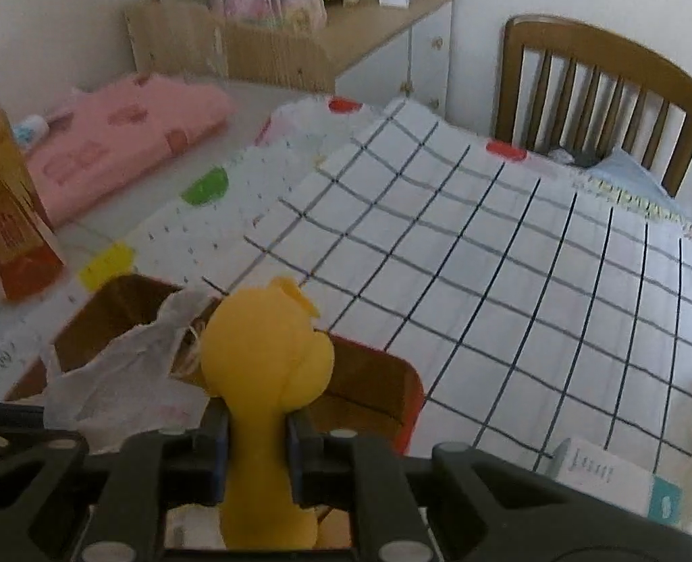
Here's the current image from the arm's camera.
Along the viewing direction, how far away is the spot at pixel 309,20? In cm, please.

Roughly 66.7 cm.

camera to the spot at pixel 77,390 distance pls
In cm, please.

Roughly 16.1 cm.

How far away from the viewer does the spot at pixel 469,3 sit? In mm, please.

Roughly 967 mm.

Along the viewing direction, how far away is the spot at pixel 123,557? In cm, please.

Roughly 5.1 cm.

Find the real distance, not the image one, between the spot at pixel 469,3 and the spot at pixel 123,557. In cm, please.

Roughly 116.3 cm.

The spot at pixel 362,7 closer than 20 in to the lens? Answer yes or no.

No.

